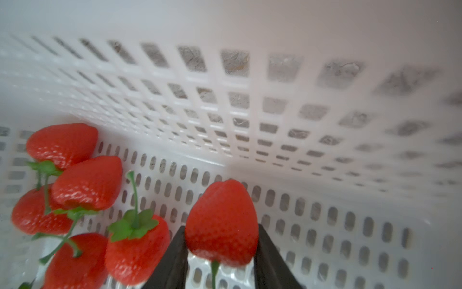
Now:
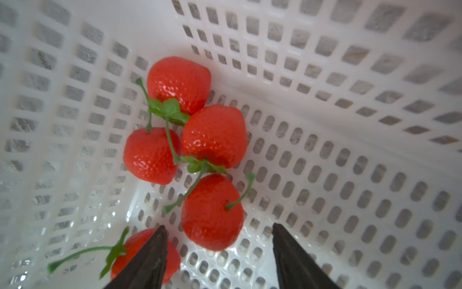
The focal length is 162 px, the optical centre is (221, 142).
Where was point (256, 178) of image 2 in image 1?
[140, 207]
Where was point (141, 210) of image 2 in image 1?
hidden
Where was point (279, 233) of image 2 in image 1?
on the gripper
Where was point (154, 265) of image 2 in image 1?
on the gripper
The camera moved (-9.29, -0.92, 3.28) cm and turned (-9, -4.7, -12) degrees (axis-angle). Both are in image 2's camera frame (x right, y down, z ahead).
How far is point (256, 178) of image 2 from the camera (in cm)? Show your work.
Match in image 1: (140, 207)
Lens distortion: small
Corrected for the turn = (140, 207) rotated by (9, 4.7, 12) degrees = (151, 162)
Parallax in x = 151 - 256 = -105 px
Pixels from centre = 151 - 221 = -70 px
Depth = (focal length × move right - pixels from centre × move ahead) / parallax = (162 × (-9.29) - (-70) × 3.28) / (-105) = (-1504.98 - (-229.6)) / (-105) = -1275.38 / (-105) = 12.1 cm
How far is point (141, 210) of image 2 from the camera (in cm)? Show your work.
Match in image 1: hidden, so can't triangulate
Depth by eye ≈ 15.3 cm
